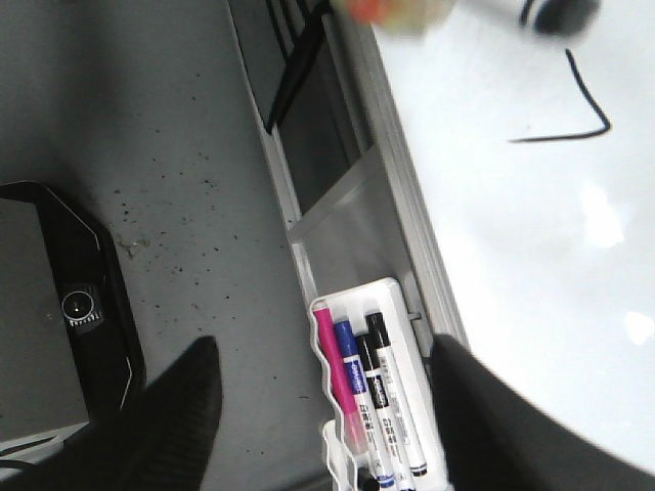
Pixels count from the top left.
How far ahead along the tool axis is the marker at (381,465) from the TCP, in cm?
23.0 cm
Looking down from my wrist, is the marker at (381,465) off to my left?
No
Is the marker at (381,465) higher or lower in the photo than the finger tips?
Lower
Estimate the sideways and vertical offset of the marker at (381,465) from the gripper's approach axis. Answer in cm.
Right by 4.5 cm; down by 26.0 cm
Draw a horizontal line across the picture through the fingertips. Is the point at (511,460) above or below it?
Below
